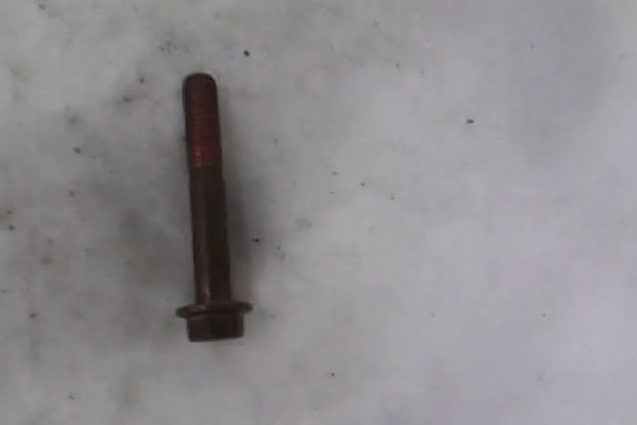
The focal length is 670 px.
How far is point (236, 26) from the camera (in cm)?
19.5
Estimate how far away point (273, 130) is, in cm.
19.5
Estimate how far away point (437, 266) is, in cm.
20.1
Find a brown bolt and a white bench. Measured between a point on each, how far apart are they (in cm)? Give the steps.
Brown bolt: at (210, 206), depth ≈ 18.2 cm
White bench: at (559, 206), depth ≈ 20.8 cm
Difference in the image plane ≈ 10.3 cm
Depth difference = 20.8 - 18.2 = 2.6 cm
Distance = √(difference in the image plane² + depth difference²) = √(10.3² + 2.6²) = 10.6 cm
